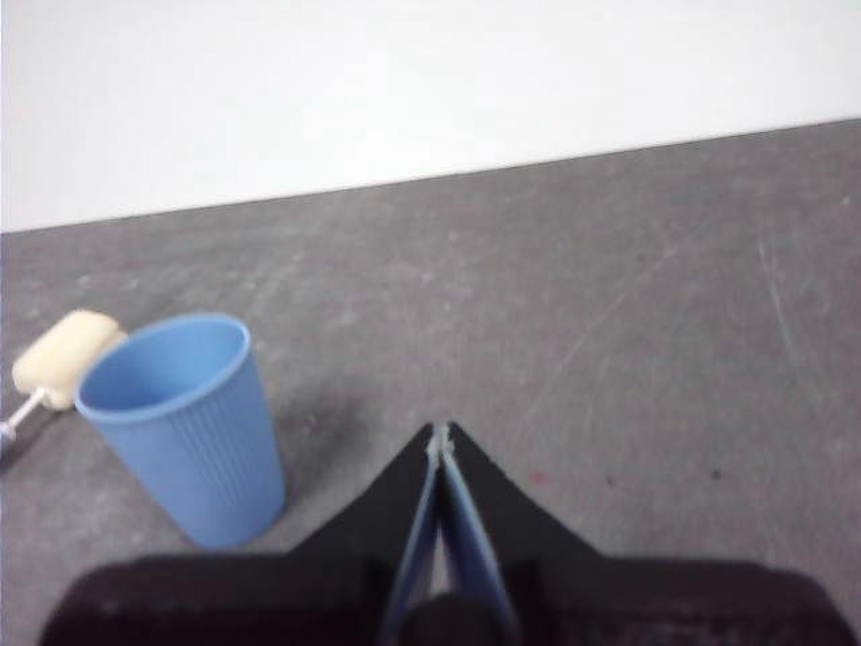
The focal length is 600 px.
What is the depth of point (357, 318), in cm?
50.4
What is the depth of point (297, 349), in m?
0.48
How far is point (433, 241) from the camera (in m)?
0.60
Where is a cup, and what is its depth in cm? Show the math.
Pixel: (210, 478)
Edges: (133, 334), (281, 508)
Span in pixels = √((281 − 133)² + (508 − 334)²) = 228 px
True span ≈ 12.2 cm
Distance = focal length × true span ÷ span in pixels = 600 × 12.2 ÷ 228 = 32.1 cm
